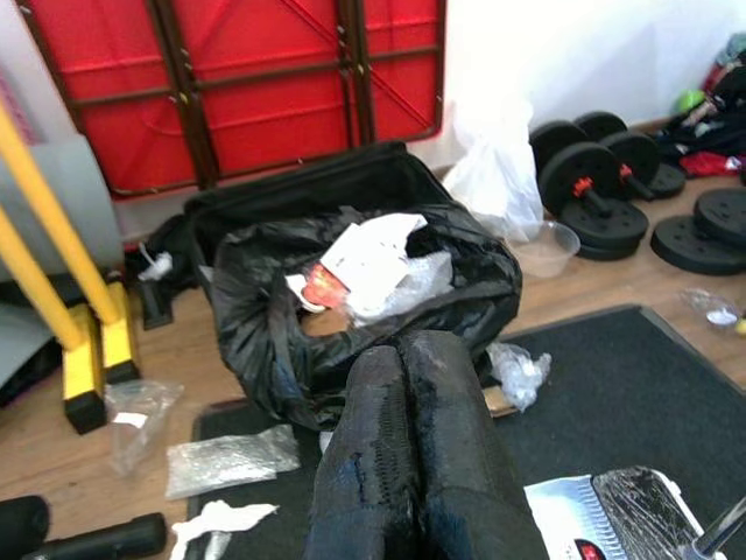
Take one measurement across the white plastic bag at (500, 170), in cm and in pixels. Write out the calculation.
Actual size ≈ 21.4 cm
Edge pixels: (450, 170), (534, 170)
Size in the image = 534 - 450 = 84 px
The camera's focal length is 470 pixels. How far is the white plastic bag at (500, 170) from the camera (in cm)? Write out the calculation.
Depth = focal length * actual size / size in the image = 470 * 21.4 / 84 = 119.7 cm
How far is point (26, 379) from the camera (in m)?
0.960
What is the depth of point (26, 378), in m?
0.961
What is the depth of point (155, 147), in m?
1.073
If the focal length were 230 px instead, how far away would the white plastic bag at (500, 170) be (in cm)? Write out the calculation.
Depth = focal length * actual size / size in the image = 230 * 21.4 / 84 = 58.6 cm
